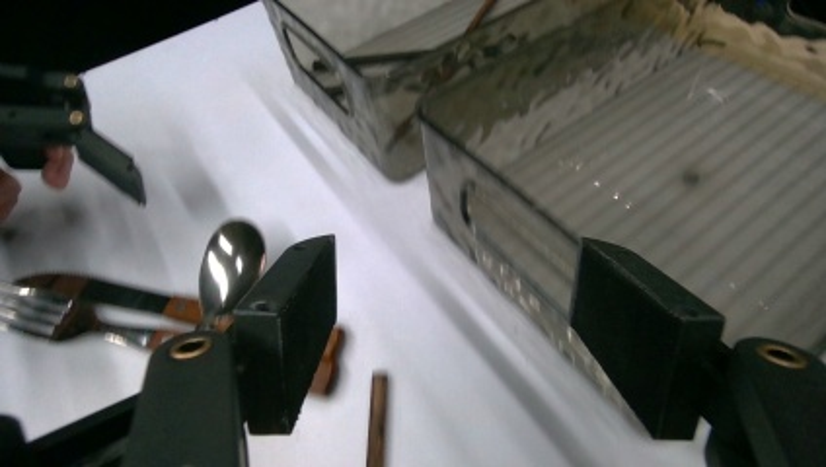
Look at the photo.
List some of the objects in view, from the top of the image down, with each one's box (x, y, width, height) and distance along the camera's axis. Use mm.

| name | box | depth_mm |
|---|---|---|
| clear plastic bin | [419, 0, 407, 350] | 253 |
| clear plastic bin | [265, 0, 329, 181] | 327 |
| metal spoon | [199, 220, 66, 111] | 207 |
| wooden handled knife | [16, 272, 187, 53] | 235 |
| metal fork | [0, 282, 179, 68] | 226 |
| brown wooden stick | [366, 374, 22, 93] | 186 |

